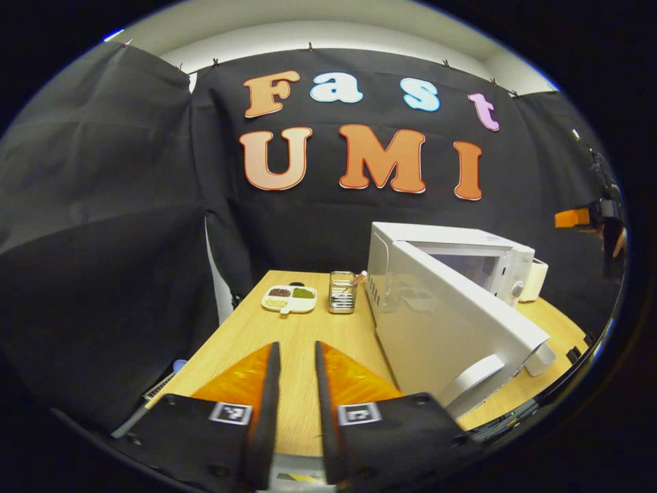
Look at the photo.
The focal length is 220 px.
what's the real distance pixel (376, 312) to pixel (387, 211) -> 51.6 cm.
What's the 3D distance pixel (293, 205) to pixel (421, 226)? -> 52.1 cm.
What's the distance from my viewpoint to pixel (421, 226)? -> 65.4 cm.
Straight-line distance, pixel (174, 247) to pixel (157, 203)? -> 21.2 cm.
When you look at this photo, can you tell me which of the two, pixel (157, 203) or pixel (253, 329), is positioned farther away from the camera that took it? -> Pixel (157, 203).
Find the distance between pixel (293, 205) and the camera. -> 89.9 cm.
